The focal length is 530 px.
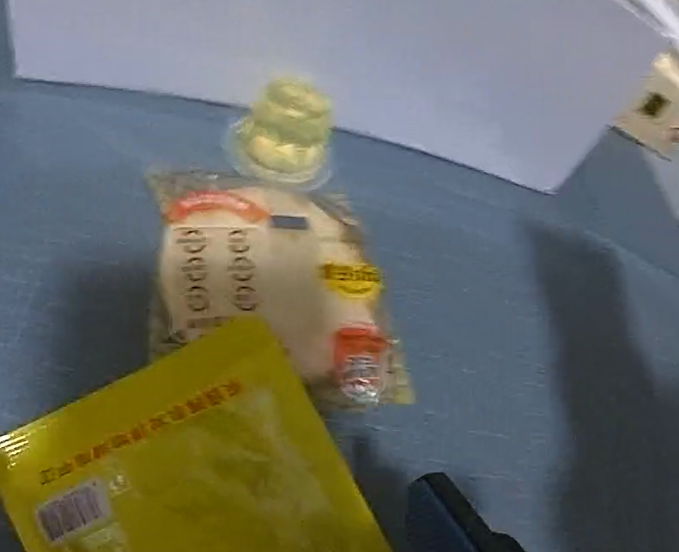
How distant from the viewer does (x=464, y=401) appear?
0.19m

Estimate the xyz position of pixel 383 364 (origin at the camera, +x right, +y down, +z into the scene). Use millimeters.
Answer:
(14, 27, 165)

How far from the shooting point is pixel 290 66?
0.21m

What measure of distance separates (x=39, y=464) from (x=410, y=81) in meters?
0.20

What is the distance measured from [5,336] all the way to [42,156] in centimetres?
7.8

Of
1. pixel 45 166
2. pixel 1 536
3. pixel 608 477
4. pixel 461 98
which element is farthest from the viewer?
pixel 461 98

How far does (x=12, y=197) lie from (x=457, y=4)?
0.606 ft

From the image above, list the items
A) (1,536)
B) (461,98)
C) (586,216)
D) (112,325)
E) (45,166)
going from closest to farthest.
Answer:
(1,536), (112,325), (45,166), (461,98), (586,216)

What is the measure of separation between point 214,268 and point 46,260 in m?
0.06

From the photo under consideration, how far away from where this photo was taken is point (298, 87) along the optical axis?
0.666 feet

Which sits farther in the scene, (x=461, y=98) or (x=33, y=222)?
(x=461, y=98)

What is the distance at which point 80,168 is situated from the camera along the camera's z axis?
0.18 meters

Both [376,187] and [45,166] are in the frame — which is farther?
[376,187]

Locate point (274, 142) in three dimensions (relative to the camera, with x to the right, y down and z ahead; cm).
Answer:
(-2.4, -5.3, 20.6)

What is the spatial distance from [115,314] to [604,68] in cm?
23.3

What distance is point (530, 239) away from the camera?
0.25 m

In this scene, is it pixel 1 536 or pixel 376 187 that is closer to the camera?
pixel 1 536

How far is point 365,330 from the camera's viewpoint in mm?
165

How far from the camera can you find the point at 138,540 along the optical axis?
0.11 meters

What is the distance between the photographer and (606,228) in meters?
0.30

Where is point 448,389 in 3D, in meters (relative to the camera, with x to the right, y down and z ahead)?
(0.041, 0.039, 0.186)

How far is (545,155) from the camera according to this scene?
0.848ft

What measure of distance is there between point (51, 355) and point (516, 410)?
0.17 meters
